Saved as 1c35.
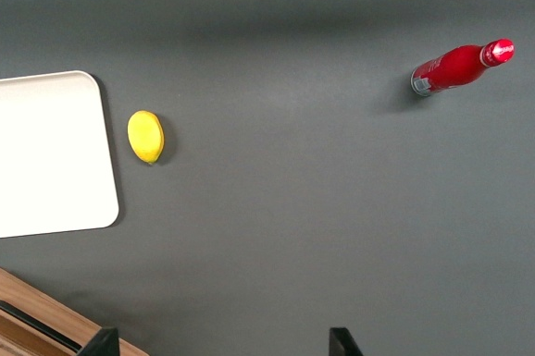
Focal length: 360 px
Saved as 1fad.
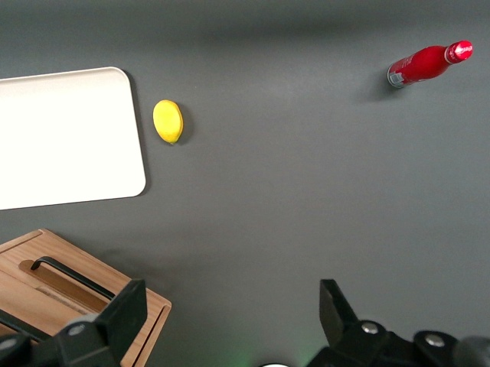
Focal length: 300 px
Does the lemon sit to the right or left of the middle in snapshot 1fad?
Left.
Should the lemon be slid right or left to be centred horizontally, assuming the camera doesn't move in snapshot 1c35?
Right.
